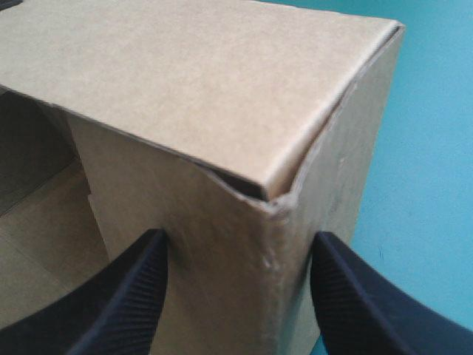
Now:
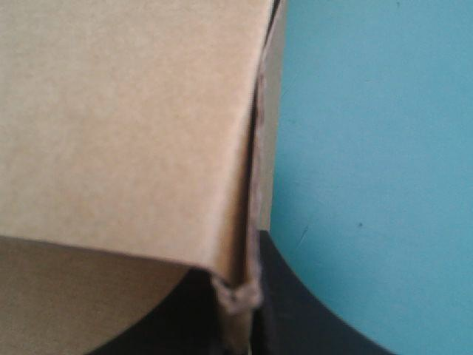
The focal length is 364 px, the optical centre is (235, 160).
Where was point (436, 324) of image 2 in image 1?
out of view
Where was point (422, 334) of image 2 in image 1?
out of view
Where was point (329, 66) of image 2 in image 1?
[448, 158]
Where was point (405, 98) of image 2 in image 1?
out of view
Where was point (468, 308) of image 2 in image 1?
out of view
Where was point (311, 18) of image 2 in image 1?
[429, 112]
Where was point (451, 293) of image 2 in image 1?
out of view
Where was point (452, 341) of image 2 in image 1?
out of view
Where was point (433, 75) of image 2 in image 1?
out of view
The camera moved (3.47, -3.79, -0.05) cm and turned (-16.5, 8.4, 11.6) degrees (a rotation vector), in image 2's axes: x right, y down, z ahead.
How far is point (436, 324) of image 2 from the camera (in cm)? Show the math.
Same point in image 1: out of view, so can't triangulate
Estimated depth: about 23.4 cm
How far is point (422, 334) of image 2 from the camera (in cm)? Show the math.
Same point in image 1: out of view, so can't triangulate
Estimated depth: about 23.5 cm
